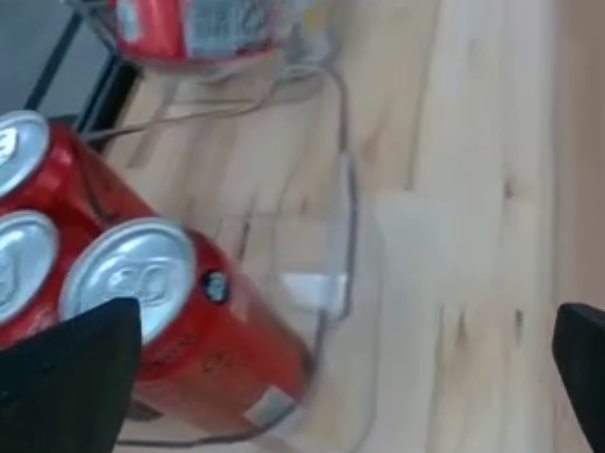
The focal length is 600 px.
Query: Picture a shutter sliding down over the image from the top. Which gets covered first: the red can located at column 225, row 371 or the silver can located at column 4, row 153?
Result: The silver can
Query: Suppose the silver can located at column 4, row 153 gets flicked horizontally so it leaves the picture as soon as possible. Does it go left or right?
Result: Left
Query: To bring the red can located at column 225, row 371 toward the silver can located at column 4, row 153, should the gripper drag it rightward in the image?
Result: No
